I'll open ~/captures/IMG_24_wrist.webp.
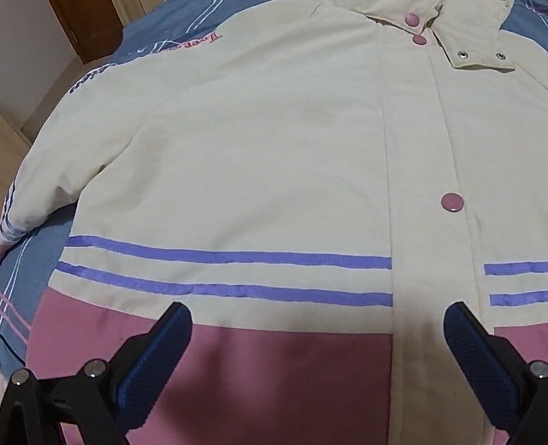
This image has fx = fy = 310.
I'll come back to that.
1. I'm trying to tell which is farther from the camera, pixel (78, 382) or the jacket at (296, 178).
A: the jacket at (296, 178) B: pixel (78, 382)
A
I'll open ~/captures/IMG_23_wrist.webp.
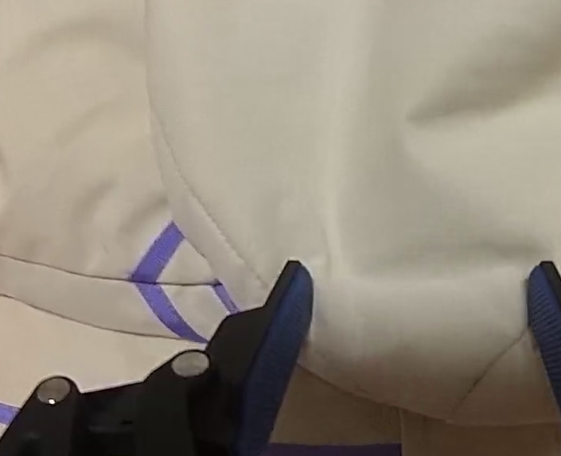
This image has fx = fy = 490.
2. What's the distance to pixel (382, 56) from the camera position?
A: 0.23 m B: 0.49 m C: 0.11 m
C
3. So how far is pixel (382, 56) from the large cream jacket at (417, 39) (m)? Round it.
0.01 m
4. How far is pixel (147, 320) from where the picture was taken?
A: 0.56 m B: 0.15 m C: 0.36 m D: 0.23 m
B
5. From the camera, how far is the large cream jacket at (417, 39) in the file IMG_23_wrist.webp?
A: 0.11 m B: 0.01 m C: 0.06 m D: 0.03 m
A
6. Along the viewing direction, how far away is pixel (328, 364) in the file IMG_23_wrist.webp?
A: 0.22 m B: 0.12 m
B
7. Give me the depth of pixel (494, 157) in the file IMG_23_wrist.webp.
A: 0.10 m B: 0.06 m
A
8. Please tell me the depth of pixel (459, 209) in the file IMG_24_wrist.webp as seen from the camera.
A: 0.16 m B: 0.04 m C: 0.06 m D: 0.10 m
A
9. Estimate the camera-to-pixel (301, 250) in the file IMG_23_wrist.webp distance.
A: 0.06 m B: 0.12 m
B
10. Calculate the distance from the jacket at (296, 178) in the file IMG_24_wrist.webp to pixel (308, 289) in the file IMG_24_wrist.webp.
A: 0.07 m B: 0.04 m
A
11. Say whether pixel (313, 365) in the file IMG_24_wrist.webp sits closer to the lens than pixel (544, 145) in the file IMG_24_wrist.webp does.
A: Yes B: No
A
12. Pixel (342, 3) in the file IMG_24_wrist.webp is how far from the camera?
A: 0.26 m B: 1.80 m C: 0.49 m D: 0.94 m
A
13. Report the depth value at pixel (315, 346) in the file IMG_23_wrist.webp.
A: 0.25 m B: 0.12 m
B
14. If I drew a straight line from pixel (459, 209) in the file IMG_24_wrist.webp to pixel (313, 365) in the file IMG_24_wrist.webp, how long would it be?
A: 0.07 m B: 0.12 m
B
